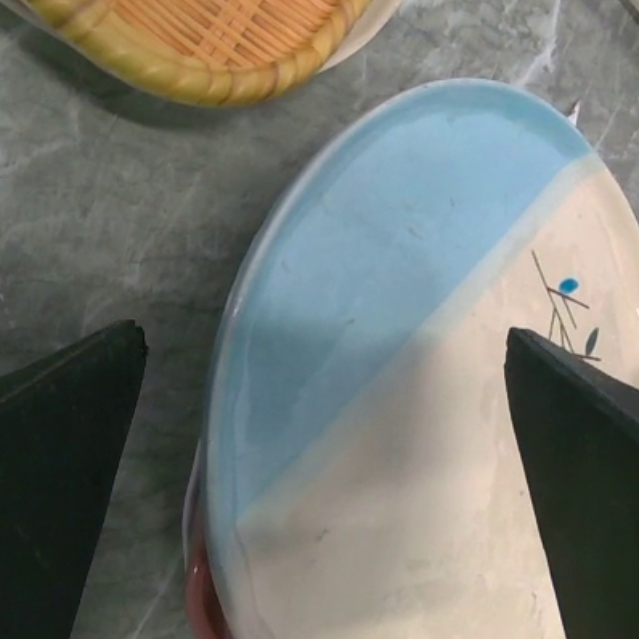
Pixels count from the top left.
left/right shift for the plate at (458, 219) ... right by 3.9 cm
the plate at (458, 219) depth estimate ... 19.4 cm
